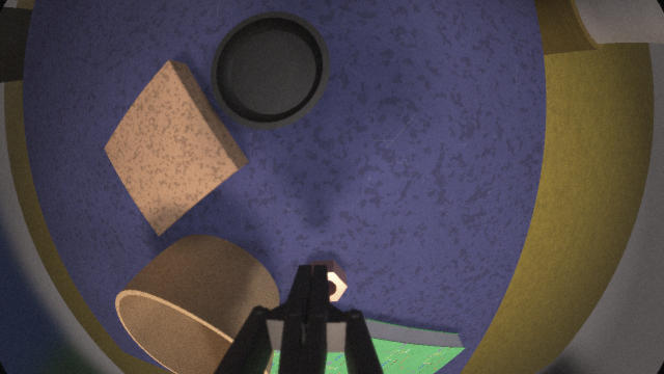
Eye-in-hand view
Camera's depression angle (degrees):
72
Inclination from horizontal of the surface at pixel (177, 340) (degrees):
88
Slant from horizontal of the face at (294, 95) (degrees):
0
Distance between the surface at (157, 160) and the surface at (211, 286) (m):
0.09
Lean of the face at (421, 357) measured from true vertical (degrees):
90
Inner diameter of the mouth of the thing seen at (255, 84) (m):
0.07
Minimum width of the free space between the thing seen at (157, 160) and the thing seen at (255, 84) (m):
0.01
